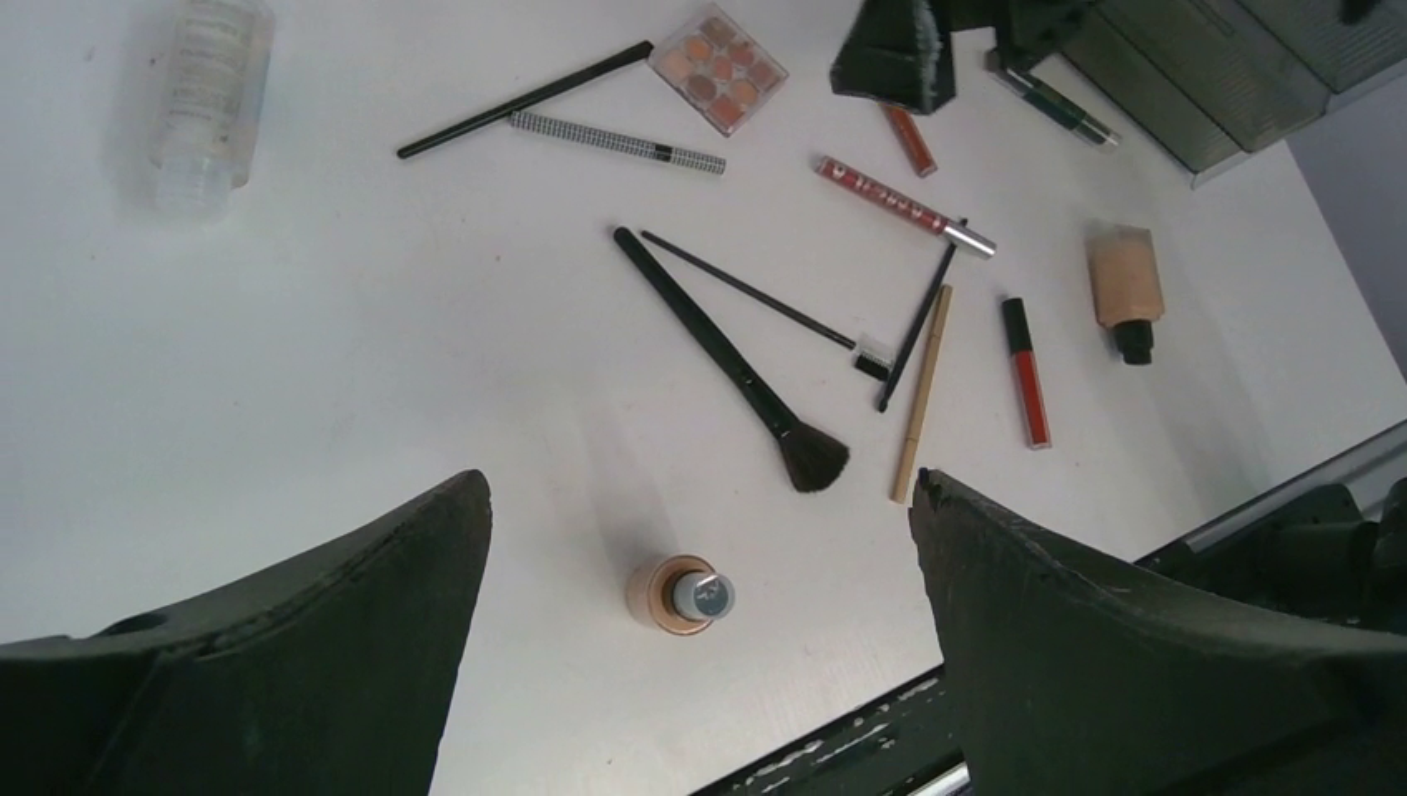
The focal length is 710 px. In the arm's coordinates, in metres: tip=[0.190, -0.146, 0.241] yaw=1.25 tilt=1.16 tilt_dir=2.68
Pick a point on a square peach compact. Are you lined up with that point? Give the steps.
Square peach compact: at (710, 62)
Going straight down, the gripper lands at: (567, 548)
Gap right in the image ≈ 0.076 m
Gap up in the image ≈ 0.311 m
Image right, in the arm's axes = (cos(yaw), sin(yaw)) = (cos(1.25), sin(1.25)) = (0.315, 0.949)
Image up, in the arm's axes = (-sin(yaw), cos(yaw)) = (-0.949, 0.315)
Move = gap right × image right + gap up × image up = 0.076 × (0.315, 0.949) + 0.311 × (-0.949, 0.315) = (-0.271, 0.170) m
New position = tip + move = (0.190, -0.146) + (-0.271, 0.170) = (-0.081, 0.024) m
Distance to move = √((-0.271)² + 0.170²) = 0.320 m
Lined up (within 0.02 m)? 0.320 ≥ 0.02, so no
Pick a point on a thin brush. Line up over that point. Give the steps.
Thin brush: at (813, 455)
Going straight down, the gripper lands at: (567, 548)
Gap right in the image ≈ 0.135 m
Gap up in the image ≈ 0.053 m
Image right, in the arm's axes = (cos(yaw), sin(yaw)) = (cos(1.25), sin(1.25)) = (0.315, 0.949)
Image up, in the arm's axes = (-sin(yaw), cos(yaw)) = (-0.949, 0.315)
Move = gap right × image right + gap up × image up = 0.135 × (0.315, 0.949) + 0.053 × (-0.949, 0.315) = (-0.008, 0.145) m
New position = tip + move = (0.190, -0.146) + (-0.008, 0.145) = (0.182, -0.001) m
Distance to move = √((-0.008)² + 0.145²) = 0.145 m
Lined up before the move (within 0.02 m)? 0.145 ≥ 0.02, so no
